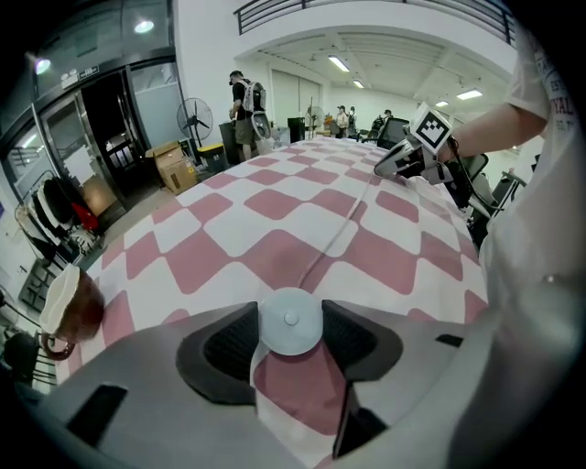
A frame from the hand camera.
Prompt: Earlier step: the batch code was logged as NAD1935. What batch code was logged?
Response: The batch code logged was NAD1935.

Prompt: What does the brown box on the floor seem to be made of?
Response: It seems to be made of cardboard.

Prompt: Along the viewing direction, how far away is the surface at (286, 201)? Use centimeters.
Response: 23.5

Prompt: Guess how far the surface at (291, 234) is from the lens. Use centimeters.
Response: 18.3

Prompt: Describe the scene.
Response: A gripper holds a pale round object above a table with a pink-and-white checked cloth, with a cup lying near the left edge. On the right, a person's arm reaches toward another device with a black-and-white square marker. Behind the table is a bright indoor space with a few people, a fan, a cardboard box and a rack of clothes.

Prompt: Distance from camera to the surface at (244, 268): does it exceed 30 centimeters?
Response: No.

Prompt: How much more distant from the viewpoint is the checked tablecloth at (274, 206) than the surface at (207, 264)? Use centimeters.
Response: 7.4

